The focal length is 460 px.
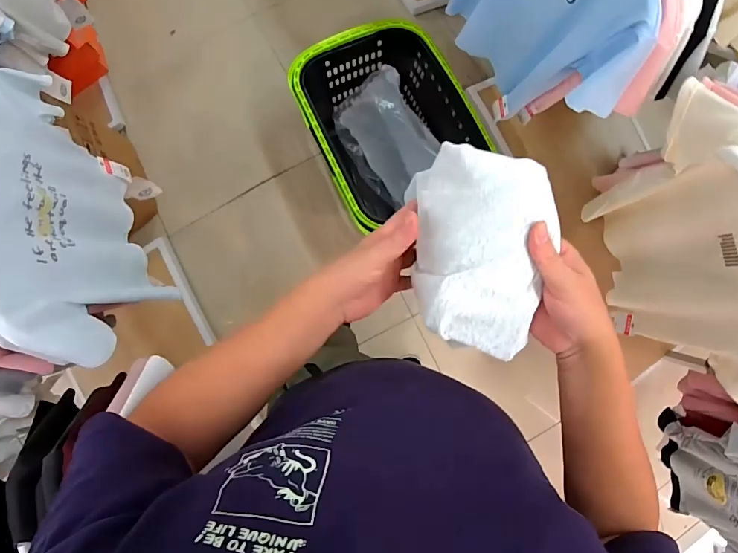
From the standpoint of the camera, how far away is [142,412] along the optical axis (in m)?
0.363

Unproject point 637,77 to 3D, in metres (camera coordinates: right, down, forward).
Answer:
(0.383, -0.285, 0.522)

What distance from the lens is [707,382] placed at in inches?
31.05

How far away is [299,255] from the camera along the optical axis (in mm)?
1421

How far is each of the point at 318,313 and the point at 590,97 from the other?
1.701 ft

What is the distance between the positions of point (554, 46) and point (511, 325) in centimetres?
53.6

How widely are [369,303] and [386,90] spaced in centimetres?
88.6

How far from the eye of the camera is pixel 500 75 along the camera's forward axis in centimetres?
88.0

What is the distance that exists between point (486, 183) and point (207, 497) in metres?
0.311

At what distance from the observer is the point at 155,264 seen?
51.53 inches

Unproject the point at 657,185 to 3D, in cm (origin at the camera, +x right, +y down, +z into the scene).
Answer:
(50.0, -15.9, 66.6)

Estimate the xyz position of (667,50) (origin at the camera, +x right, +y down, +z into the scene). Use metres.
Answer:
(0.411, -0.312, 0.471)

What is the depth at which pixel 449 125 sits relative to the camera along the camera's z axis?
1127mm

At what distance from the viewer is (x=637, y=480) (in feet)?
1.156

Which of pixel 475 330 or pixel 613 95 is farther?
pixel 613 95

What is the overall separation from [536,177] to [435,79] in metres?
0.816

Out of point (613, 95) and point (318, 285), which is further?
point (613, 95)

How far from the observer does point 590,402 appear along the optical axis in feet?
1.223

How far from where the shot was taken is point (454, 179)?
1.274 ft

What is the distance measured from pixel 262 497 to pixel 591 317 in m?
0.299
